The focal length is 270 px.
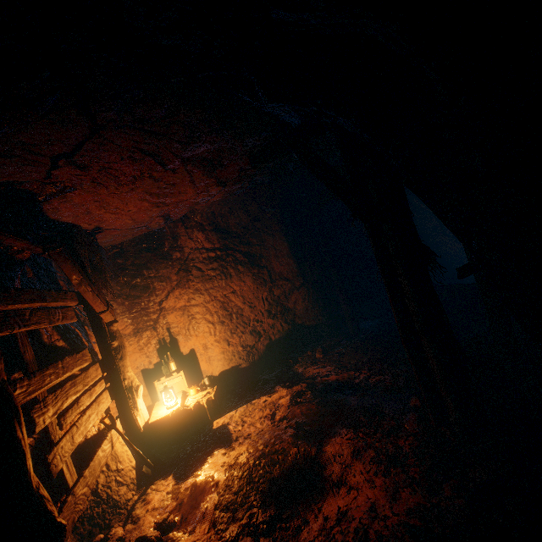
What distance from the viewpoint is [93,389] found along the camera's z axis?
416cm

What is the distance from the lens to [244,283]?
24.9 feet

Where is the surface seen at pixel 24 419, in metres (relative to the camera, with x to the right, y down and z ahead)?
(-3.03, 1.83, 3.34)

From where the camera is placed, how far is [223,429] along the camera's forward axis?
496 cm

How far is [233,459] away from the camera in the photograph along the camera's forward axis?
13.0 ft

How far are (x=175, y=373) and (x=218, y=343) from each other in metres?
1.27

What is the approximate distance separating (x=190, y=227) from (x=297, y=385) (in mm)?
4466

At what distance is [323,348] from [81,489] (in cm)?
564

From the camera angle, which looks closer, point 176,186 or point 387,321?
point 176,186

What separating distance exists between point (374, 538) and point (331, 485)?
79 cm

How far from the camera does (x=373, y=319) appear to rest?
8672 mm

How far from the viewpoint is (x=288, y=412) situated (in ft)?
15.6

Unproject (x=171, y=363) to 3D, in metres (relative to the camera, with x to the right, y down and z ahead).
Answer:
(-2.35, 2.19, 6.41)

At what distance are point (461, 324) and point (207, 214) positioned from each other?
649cm

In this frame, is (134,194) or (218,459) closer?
(218,459)

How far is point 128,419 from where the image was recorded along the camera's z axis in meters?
4.82

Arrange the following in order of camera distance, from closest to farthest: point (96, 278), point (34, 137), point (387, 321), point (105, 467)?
point (34, 137) < point (105, 467) < point (96, 278) < point (387, 321)

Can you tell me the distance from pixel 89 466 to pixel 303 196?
6.82 m

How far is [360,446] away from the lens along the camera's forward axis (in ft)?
11.7

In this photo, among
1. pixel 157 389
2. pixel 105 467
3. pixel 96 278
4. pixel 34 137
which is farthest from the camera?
pixel 157 389

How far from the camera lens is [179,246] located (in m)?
7.12

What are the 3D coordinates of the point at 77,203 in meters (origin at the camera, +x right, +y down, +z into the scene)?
(-3.07, -1.07, 4.30)

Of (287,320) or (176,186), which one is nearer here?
(176,186)
